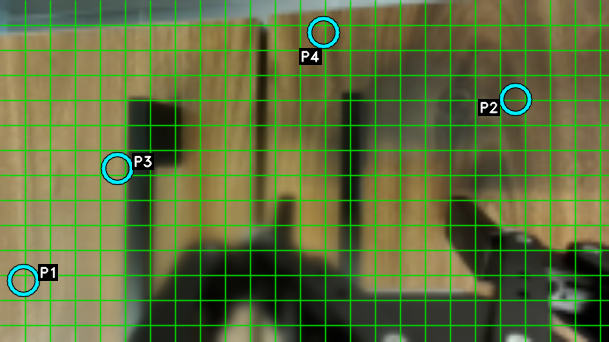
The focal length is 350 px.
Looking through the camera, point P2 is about 179 mm away.
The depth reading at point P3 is 217 mm.
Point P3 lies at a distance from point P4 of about 150 mm.
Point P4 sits 198 mm from the camera.
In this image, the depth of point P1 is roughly 227 mm.
